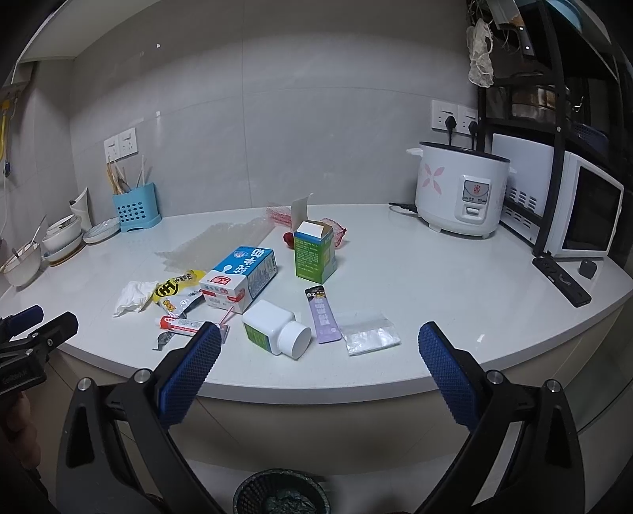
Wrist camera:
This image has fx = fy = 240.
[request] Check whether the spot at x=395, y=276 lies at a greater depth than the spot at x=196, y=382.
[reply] Yes.
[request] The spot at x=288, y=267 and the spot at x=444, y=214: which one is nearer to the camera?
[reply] The spot at x=288, y=267.
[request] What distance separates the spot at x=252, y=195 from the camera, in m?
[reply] Roughly 0.663 m.
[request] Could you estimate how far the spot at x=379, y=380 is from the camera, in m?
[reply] Roughly 0.215 m.
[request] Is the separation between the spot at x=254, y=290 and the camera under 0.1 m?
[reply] No.
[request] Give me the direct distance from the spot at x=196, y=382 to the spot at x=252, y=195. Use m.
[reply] Roughly 0.646 m.
